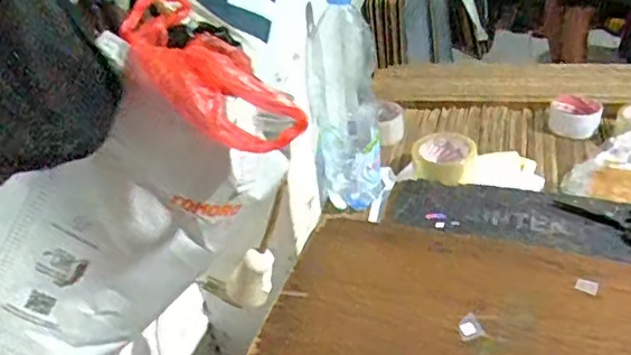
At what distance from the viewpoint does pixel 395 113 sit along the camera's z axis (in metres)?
1.140

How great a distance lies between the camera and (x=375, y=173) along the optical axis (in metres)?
0.938

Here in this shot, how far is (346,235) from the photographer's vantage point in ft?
2.949

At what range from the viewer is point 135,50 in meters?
0.363

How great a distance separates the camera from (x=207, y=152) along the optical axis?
1.301 ft

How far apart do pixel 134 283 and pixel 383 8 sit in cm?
154.9

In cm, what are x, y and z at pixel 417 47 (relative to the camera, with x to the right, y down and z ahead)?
(37.8, -47.9, 233.1)

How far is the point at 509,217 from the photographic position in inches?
35.08

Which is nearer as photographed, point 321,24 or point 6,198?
point 6,198

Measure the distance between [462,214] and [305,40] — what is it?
1.096ft

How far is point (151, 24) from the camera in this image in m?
0.401

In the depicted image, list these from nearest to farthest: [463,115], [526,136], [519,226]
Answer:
[519,226] < [526,136] < [463,115]

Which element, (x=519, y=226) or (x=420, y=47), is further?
(x=420, y=47)

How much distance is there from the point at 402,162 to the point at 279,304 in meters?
0.380

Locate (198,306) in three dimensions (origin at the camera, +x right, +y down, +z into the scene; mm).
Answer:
(-182, 201, 992)

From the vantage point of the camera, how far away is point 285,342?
0.765 meters

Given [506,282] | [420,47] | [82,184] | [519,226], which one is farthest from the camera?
[420,47]

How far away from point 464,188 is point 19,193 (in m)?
0.694

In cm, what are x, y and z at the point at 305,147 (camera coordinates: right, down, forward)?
(-1.3, -4.2, 89.0)

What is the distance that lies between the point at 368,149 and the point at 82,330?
53.6cm

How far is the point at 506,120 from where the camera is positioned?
1181mm

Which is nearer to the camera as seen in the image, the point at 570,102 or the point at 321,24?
the point at 321,24

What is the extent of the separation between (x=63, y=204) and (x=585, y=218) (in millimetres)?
713
